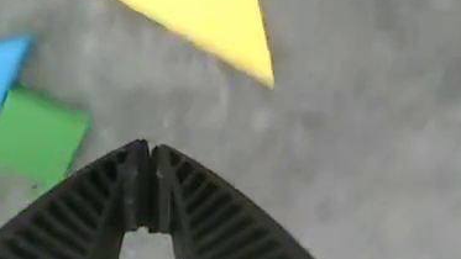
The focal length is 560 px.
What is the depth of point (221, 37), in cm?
24.4
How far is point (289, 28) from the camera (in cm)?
24.7
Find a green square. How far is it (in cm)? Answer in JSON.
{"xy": [36, 135], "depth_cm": 23.8}
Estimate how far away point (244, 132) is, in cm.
26.0
